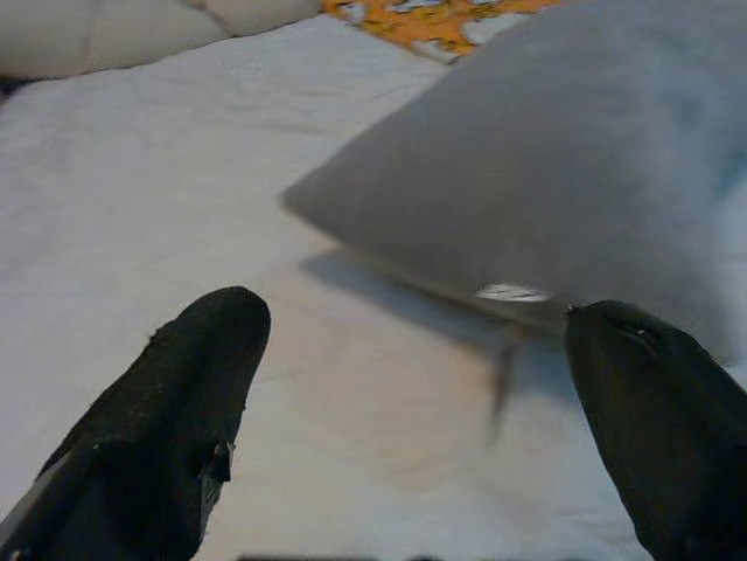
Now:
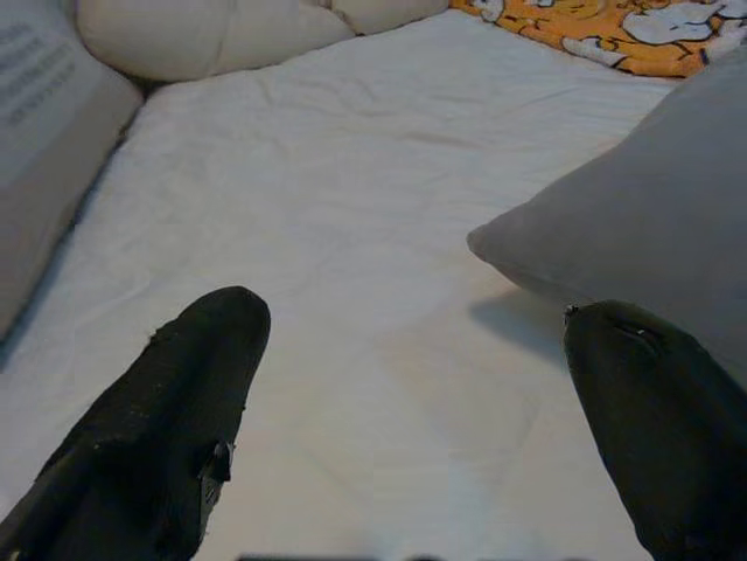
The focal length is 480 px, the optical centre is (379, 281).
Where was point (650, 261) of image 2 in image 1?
[389, 196]
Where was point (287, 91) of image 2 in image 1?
[158, 88]
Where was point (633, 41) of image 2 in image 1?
[467, 44]
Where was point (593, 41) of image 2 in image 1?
[433, 43]
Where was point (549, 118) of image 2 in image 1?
[390, 108]
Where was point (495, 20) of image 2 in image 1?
[357, 24]
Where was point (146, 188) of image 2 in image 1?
[5, 181]
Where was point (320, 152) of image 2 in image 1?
[185, 143]
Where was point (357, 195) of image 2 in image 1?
[216, 178]
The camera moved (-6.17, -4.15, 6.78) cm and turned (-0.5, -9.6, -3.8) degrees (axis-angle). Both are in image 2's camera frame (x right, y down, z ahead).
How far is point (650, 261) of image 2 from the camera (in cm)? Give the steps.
Match in image 1: (389, 196)
Lens distortion: small
With the camera's turn undone = (389, 196) rotated by (0.5, 9.6, 3.8) degrees = (476, 194)
Shift in x = 476 − 650 = -174 px
Pixels from centre = 476 − 379 = 97 px
Depth = (focal length × move right − pixels from centre × move ahead) ÷ shift = (480 × (-6.17) − 97 × 6.78) ÷ (-174) = (-2961.6 − 657.66) ÷ (-174) = -3619.26 ÷ (-174) = 20.8 cm
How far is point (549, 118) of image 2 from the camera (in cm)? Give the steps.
Match in image 1: (390, 108)
Lens distortion: small
With the camera's turn undone = (390, 108) rotated by (0.5, 9.6, 3.8) degrees = (484, 104)
Shift in x = 484 − 549 = -65 px
Pixels from centre = 484 − 379 = 105 px
Depth = (focal length × move right − pixels from centre × move ahead) ÷ shift = (480 × (-6.17) − 105 × 6.78) ÷ (-65) = (-2961.6 − 711.9) ÷ (-65) = -3673.5 ÷ (-65) = 56.5 cm
